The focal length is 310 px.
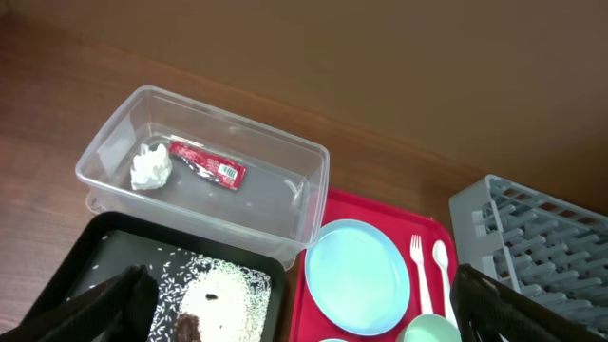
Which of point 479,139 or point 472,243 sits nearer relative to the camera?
point 472,243

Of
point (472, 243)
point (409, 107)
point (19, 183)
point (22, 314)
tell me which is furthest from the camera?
point (409, 107)

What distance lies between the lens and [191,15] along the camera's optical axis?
1.849 feet

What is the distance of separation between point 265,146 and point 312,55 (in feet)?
0.698

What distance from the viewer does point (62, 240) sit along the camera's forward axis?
40.6cm

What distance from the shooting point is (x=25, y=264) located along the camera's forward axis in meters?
0.379

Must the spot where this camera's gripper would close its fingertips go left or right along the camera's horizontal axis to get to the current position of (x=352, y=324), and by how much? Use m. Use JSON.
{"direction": "right", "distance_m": 0.072}

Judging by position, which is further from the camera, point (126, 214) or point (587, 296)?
point (587, 296)

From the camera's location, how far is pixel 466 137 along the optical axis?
714mm

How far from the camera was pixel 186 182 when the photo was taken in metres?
0.507

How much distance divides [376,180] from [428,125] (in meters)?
0.186

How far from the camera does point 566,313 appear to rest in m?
0.578

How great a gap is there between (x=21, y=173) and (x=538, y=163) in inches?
40.63

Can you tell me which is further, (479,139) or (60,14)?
(479,139)

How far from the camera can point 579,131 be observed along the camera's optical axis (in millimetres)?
665

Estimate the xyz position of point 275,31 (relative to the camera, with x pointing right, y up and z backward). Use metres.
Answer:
(-0.054, 0.259, -0.569)

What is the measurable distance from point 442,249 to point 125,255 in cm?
53.3

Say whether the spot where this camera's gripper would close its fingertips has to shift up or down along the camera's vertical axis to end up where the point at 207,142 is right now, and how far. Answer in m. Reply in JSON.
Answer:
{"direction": "up", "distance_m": 0.084}

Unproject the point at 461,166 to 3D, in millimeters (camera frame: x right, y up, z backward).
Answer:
(391, 13, -770)

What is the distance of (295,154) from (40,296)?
1.230 feet

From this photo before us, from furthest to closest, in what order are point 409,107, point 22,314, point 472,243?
point 409,107 → point 472,243 → point 22,314

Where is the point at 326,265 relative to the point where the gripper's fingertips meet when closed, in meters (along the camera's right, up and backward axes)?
(0.035, -0.118, -0.403)

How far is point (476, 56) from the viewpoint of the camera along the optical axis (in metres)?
0.561

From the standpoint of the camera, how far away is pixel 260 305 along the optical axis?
436 mm

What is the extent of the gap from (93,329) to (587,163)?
98.8 cm

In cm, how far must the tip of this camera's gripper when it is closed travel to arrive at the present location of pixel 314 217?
34.5

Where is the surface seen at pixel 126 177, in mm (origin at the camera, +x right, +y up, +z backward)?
(-276, -8, -475)
